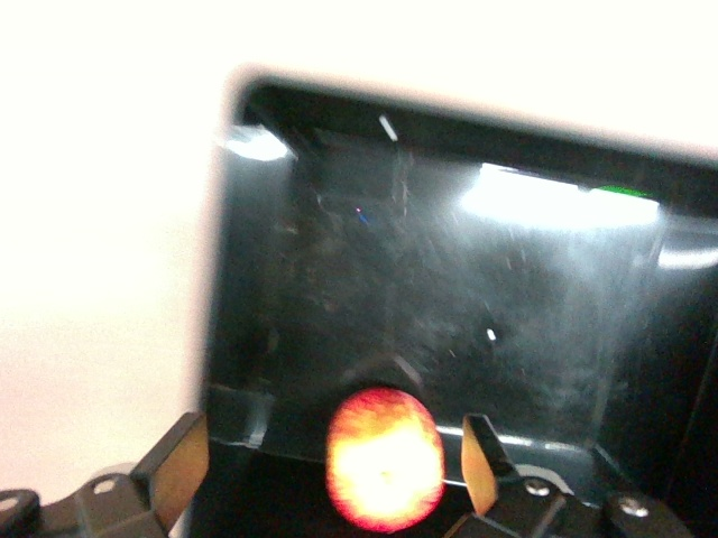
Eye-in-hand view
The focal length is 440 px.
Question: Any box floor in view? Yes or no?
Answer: yes

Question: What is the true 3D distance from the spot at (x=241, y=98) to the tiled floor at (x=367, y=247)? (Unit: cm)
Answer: can't see any tiled floor

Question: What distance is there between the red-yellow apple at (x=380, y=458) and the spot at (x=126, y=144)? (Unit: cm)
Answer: approx. 23.6 centimetres

